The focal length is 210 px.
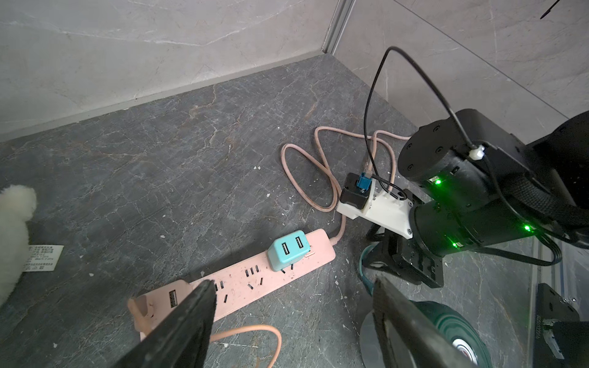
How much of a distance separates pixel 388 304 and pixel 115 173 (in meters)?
0.359

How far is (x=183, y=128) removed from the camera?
0.360m

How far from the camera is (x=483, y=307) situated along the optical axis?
0.347m

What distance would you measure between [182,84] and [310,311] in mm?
444

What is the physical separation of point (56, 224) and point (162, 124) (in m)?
0.184

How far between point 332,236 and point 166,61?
42.0cm

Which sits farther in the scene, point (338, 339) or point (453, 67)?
point (453, 67)

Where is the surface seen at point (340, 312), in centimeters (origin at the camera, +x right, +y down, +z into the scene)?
(6.4, 17.3, 27.9)

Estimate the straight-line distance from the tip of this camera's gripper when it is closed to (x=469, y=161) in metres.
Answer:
0.169

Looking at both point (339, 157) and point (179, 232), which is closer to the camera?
point (179, 232)

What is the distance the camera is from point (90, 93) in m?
0.330

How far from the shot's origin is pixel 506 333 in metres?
0.333

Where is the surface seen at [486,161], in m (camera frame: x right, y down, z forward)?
(0.150, -0.010, 0.160)

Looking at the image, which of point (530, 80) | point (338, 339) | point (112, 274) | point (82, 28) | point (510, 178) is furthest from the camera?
point (530, 80)

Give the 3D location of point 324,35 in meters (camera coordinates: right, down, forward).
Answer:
(0.099, -0.423, 0.664)

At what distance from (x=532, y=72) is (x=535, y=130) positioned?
0.125 metres

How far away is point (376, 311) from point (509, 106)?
0.655 metres

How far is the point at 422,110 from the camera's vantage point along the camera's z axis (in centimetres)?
61.4

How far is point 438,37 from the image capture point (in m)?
0.517

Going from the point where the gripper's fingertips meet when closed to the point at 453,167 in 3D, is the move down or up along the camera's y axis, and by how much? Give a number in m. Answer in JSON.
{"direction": "up", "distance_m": 0.057}

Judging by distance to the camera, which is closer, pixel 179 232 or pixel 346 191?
pixel 346 191

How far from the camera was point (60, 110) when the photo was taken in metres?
0.315

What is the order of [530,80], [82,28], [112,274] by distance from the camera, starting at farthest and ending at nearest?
[530,80]
[82,28]
[112,274]

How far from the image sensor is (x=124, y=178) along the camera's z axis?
0.288 meters

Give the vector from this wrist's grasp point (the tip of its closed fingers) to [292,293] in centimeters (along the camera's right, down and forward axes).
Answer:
(-0.2, 9.7, 17.9)

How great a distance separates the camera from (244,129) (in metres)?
0.398

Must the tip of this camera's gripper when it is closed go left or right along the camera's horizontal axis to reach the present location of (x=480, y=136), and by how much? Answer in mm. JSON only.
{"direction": "right", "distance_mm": 140}
